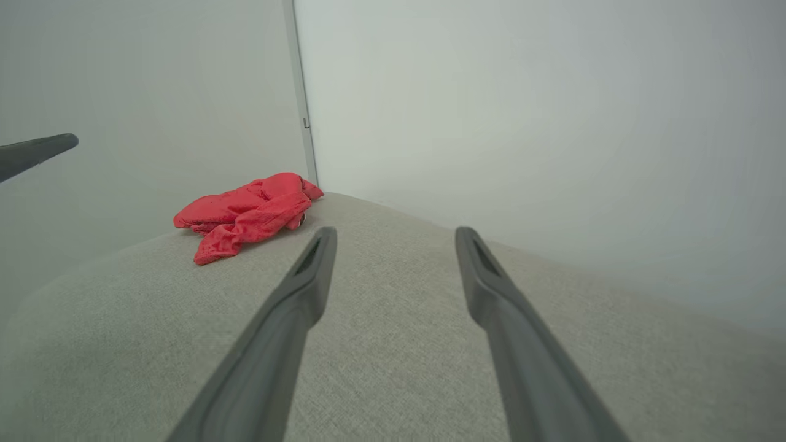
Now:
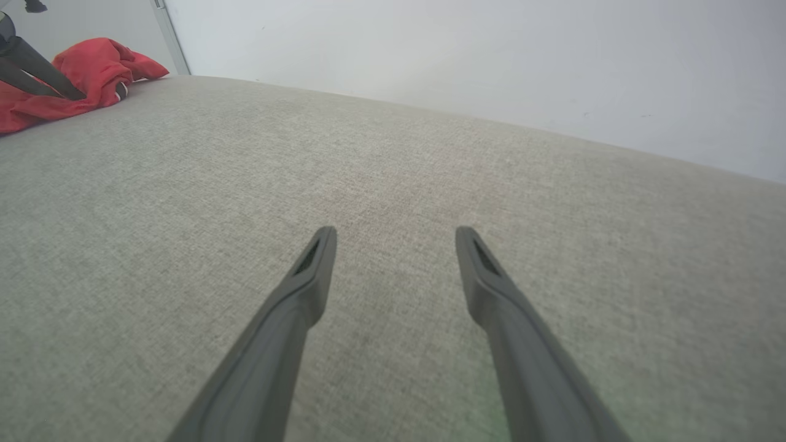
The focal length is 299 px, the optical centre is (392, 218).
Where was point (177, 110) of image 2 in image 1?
[350, 251]
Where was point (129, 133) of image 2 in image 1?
hidden
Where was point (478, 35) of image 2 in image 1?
[589, 191]
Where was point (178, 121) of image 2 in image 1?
[358, 267]
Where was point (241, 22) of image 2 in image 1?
[367, 146]
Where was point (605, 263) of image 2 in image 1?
out of view
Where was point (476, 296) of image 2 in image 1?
on the gripper
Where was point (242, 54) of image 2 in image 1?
[362, 169]
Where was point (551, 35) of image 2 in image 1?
[664, 202]
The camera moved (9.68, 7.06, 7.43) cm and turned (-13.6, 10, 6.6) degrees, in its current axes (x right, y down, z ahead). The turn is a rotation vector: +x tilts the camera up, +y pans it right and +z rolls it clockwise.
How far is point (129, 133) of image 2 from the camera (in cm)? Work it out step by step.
In image 1: hidden, so can't triangulate
Estimated depth ≈ 24.7 cm
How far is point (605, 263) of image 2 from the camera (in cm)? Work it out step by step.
In image 1: out of view, so can't triangulate
Estimated depth ≈ 12.6 cm
